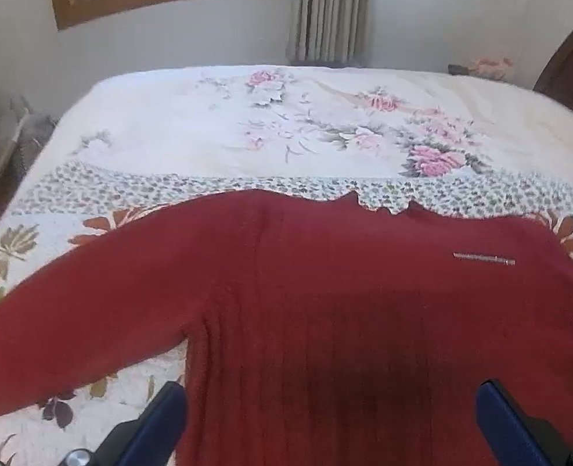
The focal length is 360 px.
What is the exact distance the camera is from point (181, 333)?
328mm

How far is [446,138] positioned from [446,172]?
6.45 inches

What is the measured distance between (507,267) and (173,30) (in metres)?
1.96

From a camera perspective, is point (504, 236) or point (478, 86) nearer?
point (504, 236)

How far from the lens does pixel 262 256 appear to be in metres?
0.39

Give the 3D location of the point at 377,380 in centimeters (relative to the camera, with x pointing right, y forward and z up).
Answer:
(7.7, 28.4, -12.8)

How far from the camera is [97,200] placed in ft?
1.71

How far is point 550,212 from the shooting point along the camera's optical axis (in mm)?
479

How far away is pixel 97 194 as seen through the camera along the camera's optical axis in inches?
20.99

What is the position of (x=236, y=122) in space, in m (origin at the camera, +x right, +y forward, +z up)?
(-0.149, 1.000, 0.321)

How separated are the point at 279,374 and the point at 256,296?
86mm

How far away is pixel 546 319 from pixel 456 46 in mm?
1883

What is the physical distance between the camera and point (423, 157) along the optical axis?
0.86m

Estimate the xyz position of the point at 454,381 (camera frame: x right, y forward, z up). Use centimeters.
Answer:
(15.2, 27.7, -13.3)

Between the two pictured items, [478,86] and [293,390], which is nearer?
[293,390]

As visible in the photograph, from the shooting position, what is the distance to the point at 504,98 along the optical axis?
3.295ft

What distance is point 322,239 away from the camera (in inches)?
15.63

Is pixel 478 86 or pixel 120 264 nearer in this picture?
pixel 120 264

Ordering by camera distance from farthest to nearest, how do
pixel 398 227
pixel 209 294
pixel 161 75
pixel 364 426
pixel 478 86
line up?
pixel 161 75, pixel 478 86, pixel 398 227, pixel 209 294, pixel 364 426

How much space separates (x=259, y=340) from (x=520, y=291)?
0.30 metres

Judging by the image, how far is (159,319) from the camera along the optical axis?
33.5cm

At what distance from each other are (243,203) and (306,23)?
4.979 feet

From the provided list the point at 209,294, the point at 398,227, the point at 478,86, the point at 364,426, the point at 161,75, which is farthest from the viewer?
the point at 161,75
